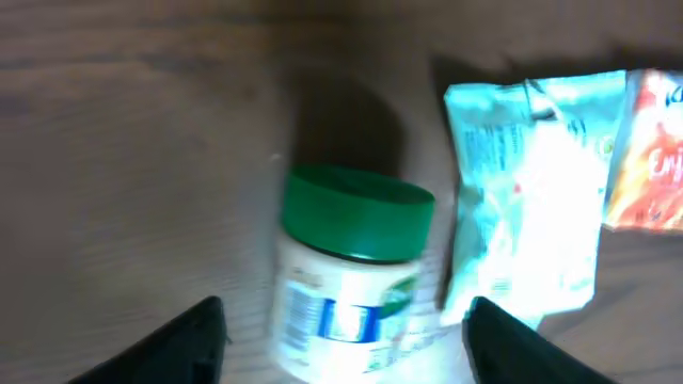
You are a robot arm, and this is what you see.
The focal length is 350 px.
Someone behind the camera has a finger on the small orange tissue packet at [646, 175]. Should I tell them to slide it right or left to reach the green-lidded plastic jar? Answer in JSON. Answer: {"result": "left"}
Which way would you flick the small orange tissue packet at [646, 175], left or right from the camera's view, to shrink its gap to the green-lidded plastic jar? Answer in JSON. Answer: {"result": "left"}
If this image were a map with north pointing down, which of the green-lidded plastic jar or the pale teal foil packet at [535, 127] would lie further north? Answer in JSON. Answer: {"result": "the green-lidded plastic jar"}
